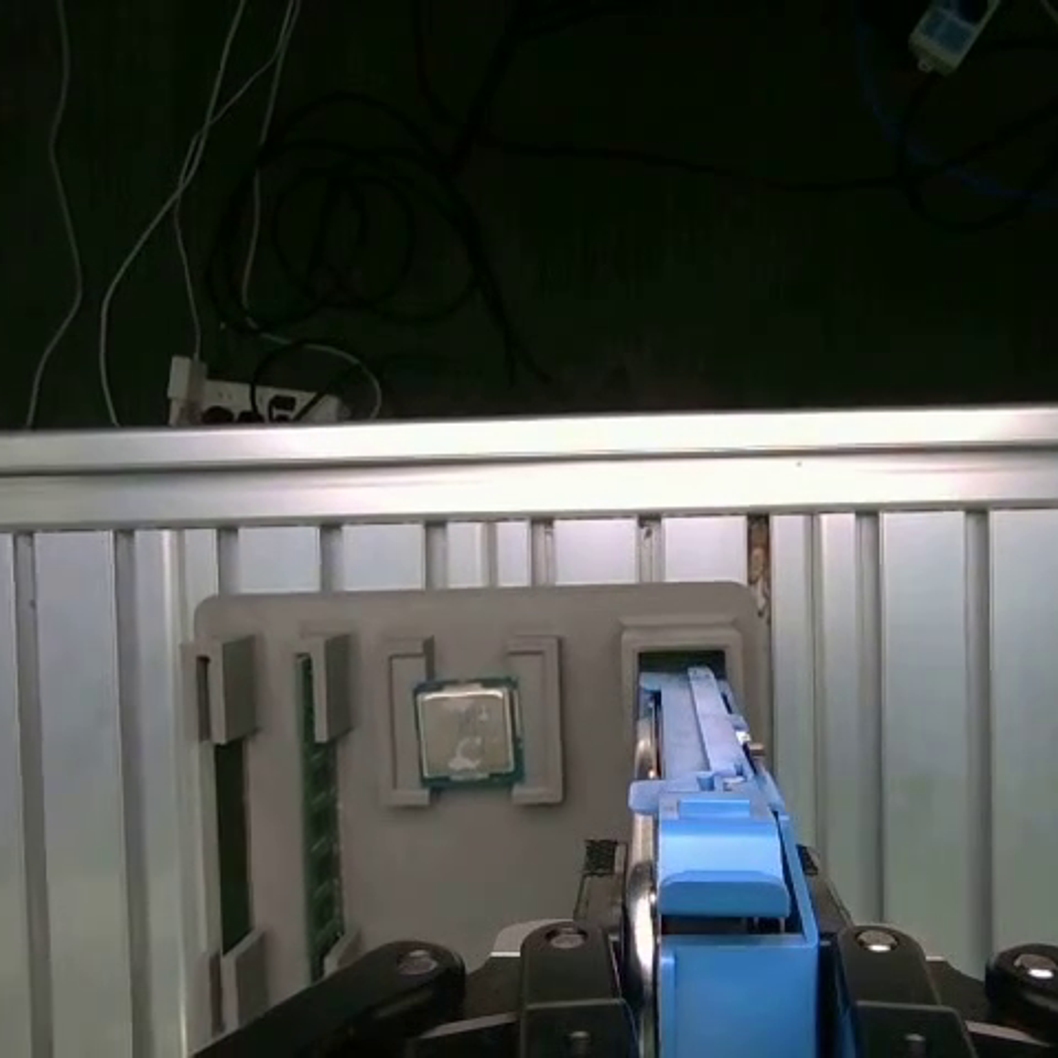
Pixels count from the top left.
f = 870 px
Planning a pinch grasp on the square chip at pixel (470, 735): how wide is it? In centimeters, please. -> The square chip at pixel (470, 735): about 3.6 cm.
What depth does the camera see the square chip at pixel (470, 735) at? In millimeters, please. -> Approximately 305 mm.
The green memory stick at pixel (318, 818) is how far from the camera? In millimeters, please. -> About 306 mm.
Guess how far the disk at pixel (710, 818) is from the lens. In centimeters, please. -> It's about 12.9 cm away.
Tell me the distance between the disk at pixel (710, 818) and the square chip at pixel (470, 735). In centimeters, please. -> Straight line: 19.1 cm.
